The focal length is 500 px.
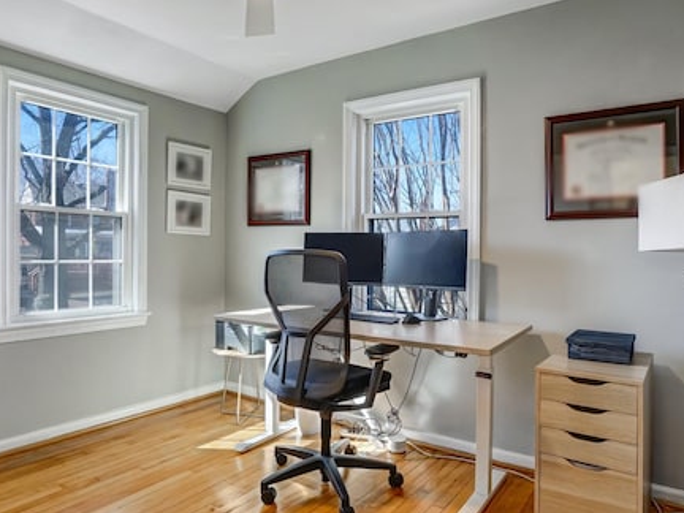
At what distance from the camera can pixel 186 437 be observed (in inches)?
125

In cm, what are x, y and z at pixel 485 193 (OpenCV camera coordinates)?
(81, -36, 286)

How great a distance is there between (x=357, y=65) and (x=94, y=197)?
1974 millimetres

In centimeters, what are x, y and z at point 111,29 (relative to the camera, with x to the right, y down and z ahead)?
(-137, -136, 298)

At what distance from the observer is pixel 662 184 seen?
6.36 feet

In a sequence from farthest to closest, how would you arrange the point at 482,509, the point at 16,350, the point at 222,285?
the point at 222,285 → the point at 16,350 → the point at 482,509

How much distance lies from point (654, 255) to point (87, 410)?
340 cm

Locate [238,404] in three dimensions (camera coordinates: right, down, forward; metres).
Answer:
(-0.72, 1.03, 3.53)

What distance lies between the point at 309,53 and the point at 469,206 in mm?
1515

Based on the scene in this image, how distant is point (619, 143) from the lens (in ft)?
8.08

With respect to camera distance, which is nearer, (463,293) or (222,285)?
(463,293)

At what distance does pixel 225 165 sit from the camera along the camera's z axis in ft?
13.6

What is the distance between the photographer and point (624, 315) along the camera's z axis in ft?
8.08

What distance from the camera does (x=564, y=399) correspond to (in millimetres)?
2029

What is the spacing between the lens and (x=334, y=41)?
126 inches

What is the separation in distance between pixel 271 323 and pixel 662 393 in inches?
76.6

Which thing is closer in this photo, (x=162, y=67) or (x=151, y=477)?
(x=151, y=477)

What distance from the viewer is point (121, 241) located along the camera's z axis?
11.6ft

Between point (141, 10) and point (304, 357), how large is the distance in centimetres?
212

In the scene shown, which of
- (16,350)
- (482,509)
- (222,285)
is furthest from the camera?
(222,285)

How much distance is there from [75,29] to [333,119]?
64.3 inches

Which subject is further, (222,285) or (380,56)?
(222,285)

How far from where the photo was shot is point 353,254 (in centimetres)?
306
